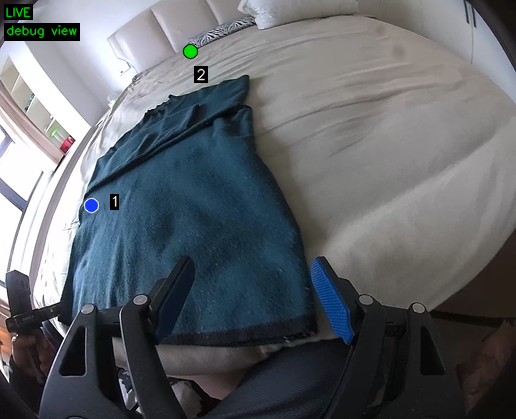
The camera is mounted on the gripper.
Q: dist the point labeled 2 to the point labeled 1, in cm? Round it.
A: Best guess: 167 cm.
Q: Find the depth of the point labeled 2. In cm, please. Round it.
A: Close to 131 cm.
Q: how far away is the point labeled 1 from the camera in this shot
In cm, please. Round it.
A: Depth: 41 cm.
